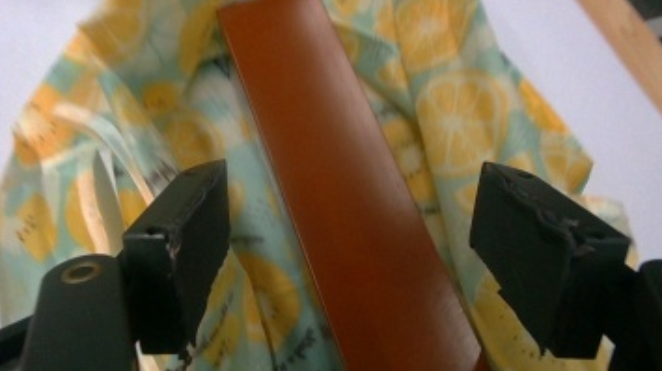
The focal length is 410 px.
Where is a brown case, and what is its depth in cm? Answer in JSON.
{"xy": [345, 191], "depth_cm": 15.8}
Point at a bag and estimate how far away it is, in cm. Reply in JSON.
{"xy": [467, 107], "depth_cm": 17.7}
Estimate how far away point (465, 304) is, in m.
0.159
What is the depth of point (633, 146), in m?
0.266
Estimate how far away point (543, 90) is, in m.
0.270
